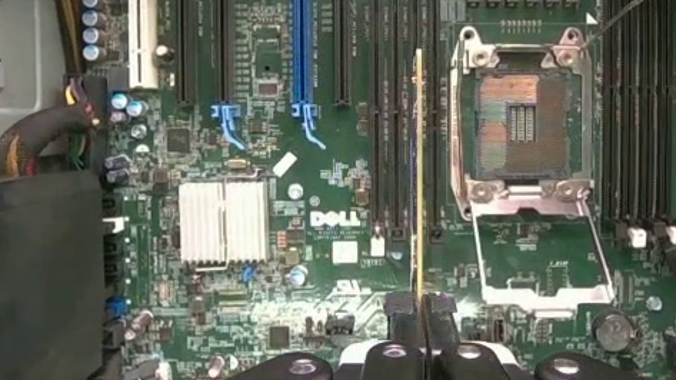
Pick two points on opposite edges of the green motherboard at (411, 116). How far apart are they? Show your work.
True span: about 26.5 cm
Endpoints: (109, 129), (605, 109)
Span in pixels = sqrt((605 - 109)^2 + (129 - 109)^2) = 496 px
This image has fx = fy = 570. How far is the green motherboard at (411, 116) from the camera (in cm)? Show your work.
Depth = focal length * true span / span in pixels = 570 * 26.5 / 496 = 30.5 cm
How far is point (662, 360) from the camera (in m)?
0.311
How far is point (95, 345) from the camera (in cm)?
27.0
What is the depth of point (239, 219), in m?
0.294
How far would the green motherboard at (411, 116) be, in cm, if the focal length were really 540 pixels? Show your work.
Depth = focal length * true span / span in pixels = 540 * 26.5 / 496 = 28.9 cm
